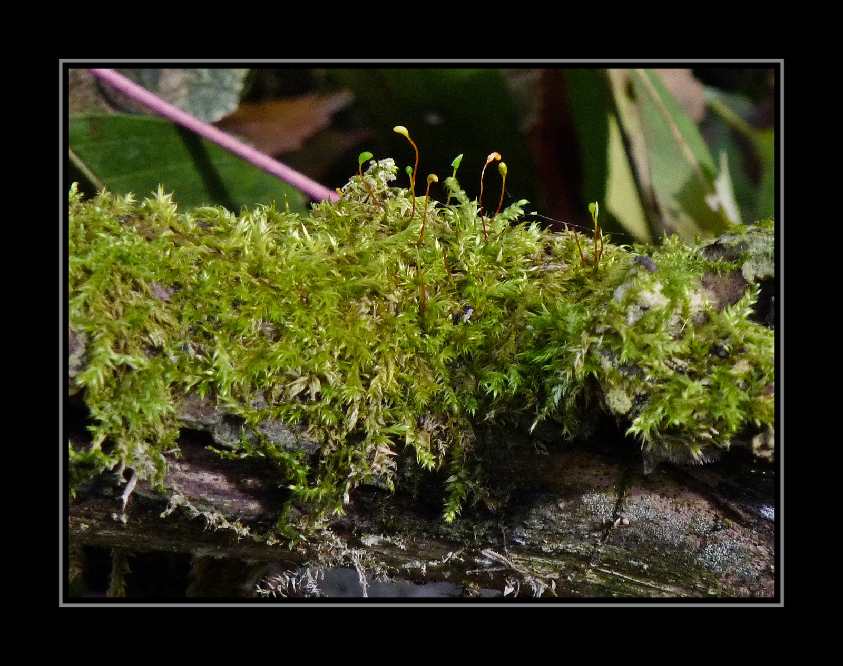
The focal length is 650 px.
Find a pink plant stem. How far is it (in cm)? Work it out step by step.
Position in the image: (215, 135)
Endpoints: (90, 69), (335, 200)
Apparent size = sqrt((335 - 90)**2 + (200 - 69)**2) = 278 px
True size ~ 5.3 cm
Distance from the camera = focal length * true size / apparent size = 650 * 5.3 / 278 = 12.4 cm
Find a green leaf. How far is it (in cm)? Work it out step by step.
Position in the image: (169, 163)
Endpoints: (68, 135), (306, 200)
Apparent size = sqrt((306 - 68)**2 + (200 - 135)**2) = 247 px
True size ~ 5.0 cm
Distance from the camera = focal length * true size / apparent size = 650 * 5.0 / 247 = 13.2 cm
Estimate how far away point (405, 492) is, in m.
0.09
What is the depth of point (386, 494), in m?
0.09
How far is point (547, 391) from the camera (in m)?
0.08
